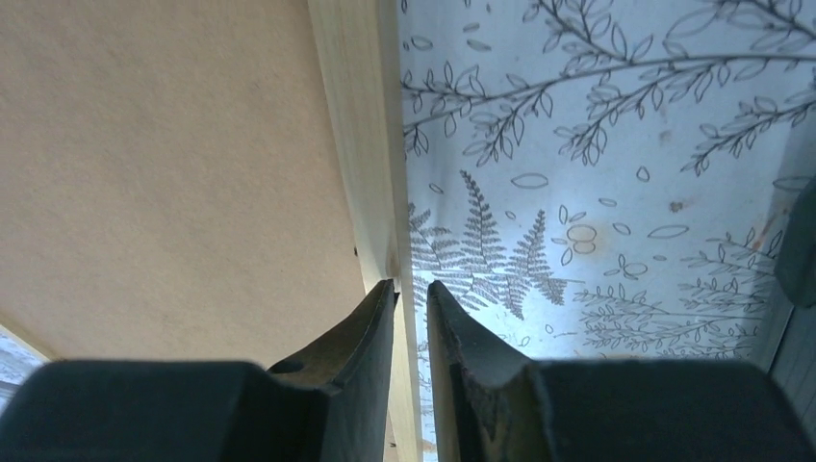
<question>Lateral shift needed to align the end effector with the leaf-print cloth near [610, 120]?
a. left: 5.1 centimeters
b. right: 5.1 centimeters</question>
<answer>b. right: 5.1 centimeters</answer>
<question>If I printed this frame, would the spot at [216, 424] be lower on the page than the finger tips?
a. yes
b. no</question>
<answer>a. yes</answer>
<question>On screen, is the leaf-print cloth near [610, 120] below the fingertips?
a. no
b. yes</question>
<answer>a. no</answer>
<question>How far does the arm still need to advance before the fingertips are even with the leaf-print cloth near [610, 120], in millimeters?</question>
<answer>8 millimeters</answer>
